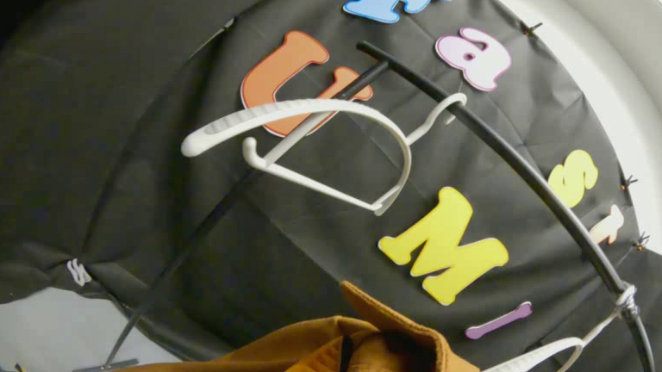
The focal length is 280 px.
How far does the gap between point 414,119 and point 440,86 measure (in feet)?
0.483

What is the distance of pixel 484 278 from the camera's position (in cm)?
66.8

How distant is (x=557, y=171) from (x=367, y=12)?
810mm

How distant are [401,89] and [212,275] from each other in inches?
31.40

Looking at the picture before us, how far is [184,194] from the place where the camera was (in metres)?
0.738

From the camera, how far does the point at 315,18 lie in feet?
2.334

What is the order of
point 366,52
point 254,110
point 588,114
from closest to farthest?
point 254,110 < point 366,52 < point 588,114

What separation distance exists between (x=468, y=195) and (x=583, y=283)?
647mm

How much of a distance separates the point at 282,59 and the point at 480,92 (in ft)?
1.876

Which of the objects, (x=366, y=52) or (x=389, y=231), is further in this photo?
(x=389, y=231)

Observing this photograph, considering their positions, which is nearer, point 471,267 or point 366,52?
point 366,52

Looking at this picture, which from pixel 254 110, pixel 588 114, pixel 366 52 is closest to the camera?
pixel 254 110

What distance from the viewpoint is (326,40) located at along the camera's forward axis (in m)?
0.714

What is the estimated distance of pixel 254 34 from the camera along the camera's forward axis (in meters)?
0.714

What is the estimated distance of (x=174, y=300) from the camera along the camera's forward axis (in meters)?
0.795

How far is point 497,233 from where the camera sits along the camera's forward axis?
25.99 inches

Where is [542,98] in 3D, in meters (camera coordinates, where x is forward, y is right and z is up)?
(0.663, 0.654, 0.350)

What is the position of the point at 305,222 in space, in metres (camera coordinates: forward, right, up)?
(0.694, -0.065, -0.103)

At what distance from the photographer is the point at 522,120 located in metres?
0.671

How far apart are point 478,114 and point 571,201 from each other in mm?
441

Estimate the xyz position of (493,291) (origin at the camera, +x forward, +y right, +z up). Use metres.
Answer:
(0.668, 0.475, -0.346)

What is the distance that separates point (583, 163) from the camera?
0.630 meters
